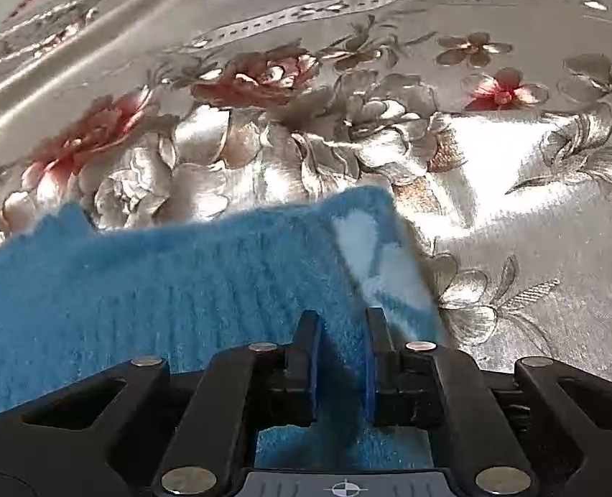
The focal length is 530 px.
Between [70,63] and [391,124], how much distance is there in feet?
1.154

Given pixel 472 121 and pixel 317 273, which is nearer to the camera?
pixel 317 273

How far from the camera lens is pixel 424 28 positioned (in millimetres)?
290

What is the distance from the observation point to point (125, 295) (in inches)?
7.48

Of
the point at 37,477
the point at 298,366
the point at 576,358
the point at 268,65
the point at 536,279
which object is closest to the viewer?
the point at 37,477

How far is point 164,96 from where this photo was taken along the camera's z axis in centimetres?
32.5

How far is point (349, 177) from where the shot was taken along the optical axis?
9.02 inches

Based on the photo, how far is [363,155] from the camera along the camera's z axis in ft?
0.771

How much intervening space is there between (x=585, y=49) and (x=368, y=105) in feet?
0.383

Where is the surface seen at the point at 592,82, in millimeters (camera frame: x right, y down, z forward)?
(131, -74, 213)

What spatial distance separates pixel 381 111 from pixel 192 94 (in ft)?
0.413

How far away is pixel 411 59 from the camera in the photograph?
0.272 m

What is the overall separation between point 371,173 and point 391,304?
8.8 centimetres

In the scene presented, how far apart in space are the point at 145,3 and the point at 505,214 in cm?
43.2

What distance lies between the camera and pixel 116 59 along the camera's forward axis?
0.420m

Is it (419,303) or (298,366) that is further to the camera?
(419,303)

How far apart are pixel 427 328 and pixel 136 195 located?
0.589 ft

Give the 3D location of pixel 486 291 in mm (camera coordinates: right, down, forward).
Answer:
(61, 16, 176)

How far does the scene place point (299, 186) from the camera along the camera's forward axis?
23.6 centimetres

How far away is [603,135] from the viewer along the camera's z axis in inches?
7.51

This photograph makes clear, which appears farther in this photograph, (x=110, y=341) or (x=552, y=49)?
(x=552, y=49)

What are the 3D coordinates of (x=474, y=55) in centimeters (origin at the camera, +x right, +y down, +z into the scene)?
(8.7, -10.0, 25.7)

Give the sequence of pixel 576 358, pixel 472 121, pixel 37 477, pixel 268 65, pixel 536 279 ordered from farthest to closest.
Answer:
pixel 268 65 > pixel 472 121 > pixel 536 279 > pixel 576 358 > pixel 37 477
